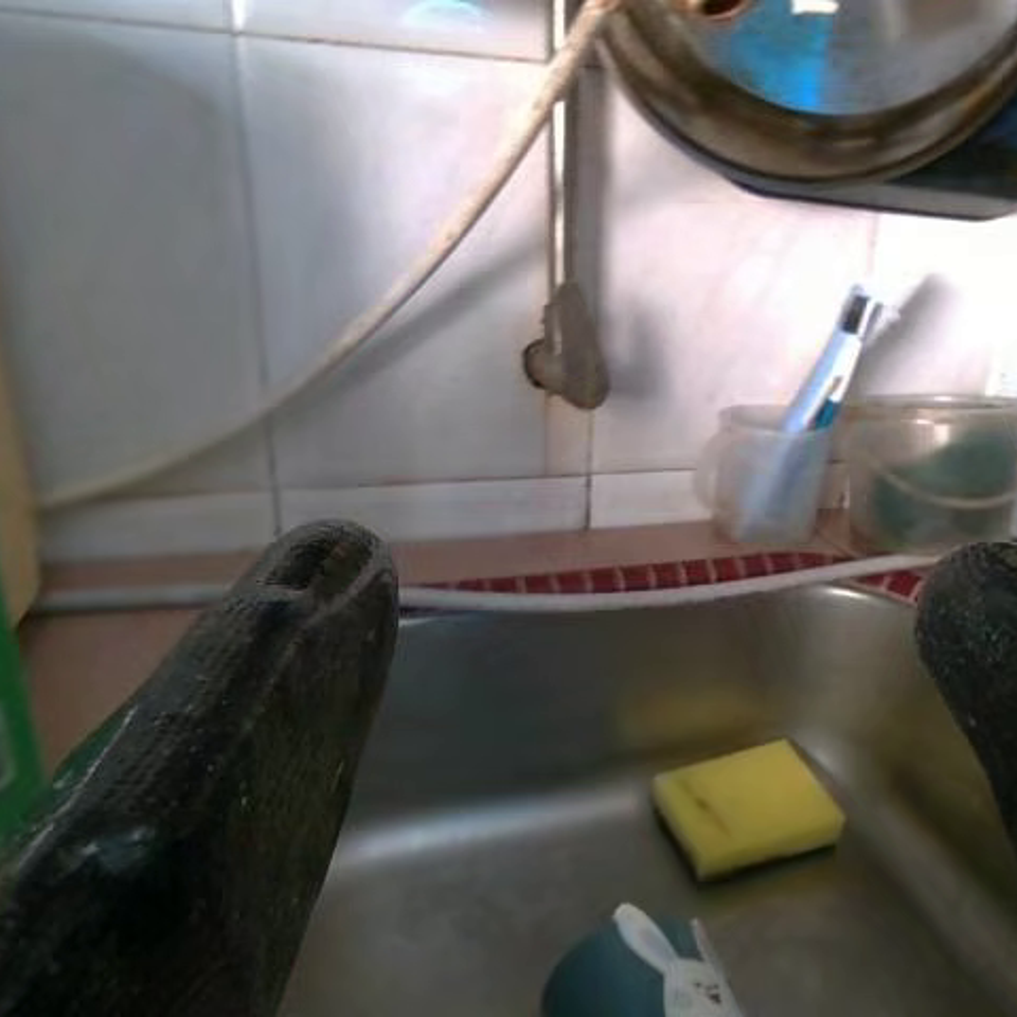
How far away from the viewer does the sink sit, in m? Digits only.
0.494
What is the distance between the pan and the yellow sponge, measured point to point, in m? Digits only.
0.405
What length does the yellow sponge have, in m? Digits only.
0.100
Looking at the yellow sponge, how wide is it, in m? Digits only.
0.067
